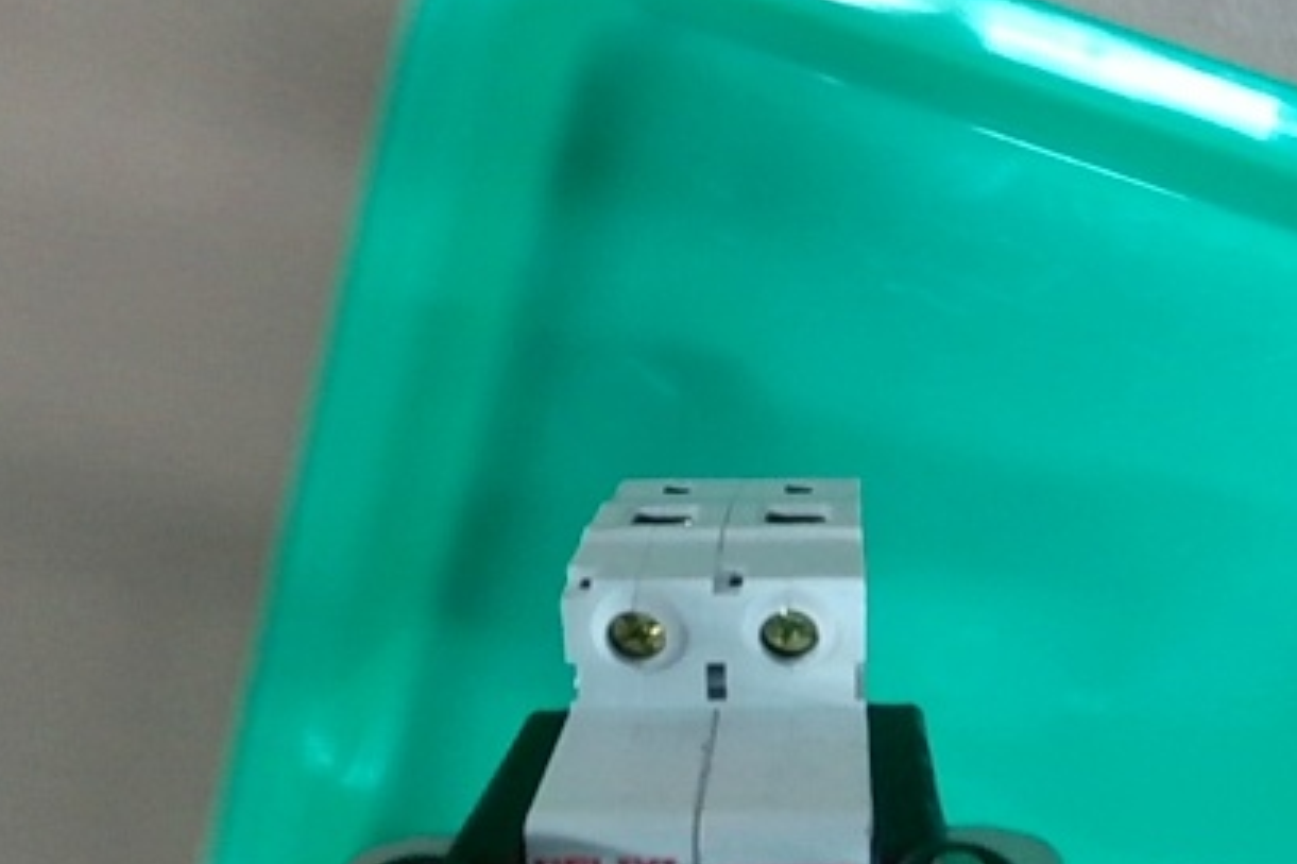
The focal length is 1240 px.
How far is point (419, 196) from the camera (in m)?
0.221
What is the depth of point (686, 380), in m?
0.250
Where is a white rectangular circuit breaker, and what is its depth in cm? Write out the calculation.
Position in the image: (699, 830)
Edge pixels: (546, 781), (868, 781)
Apparent size = 868 - 546 = 322 px
Physical size ≈ 3.5 cm
Distance = focal length · physical size / apparent size = 1240 · 3.5 / 322 = 13.5 cm
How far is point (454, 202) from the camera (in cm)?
22.3
